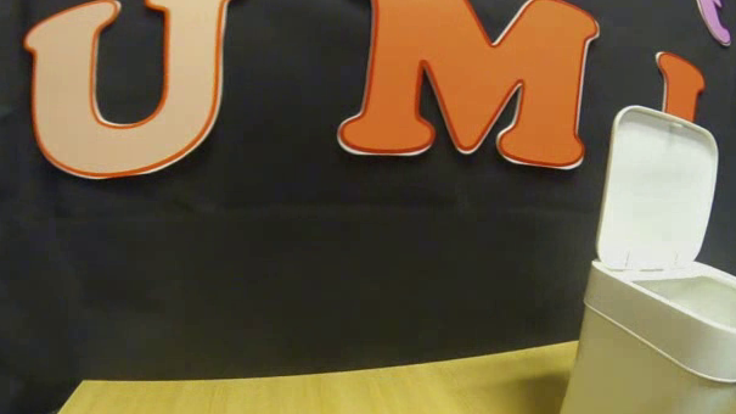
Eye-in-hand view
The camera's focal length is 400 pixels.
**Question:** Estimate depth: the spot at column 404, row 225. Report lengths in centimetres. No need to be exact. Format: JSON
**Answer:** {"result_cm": 49}

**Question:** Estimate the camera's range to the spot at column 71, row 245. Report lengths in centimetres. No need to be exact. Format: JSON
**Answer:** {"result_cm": 41}

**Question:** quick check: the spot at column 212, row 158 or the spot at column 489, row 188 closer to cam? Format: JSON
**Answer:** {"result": "spot at column 212, row 158"}

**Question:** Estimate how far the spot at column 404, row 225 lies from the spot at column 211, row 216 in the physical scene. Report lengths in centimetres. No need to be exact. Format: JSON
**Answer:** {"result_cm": 24}

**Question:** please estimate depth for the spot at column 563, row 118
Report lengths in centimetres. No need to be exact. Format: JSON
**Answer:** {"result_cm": 50}

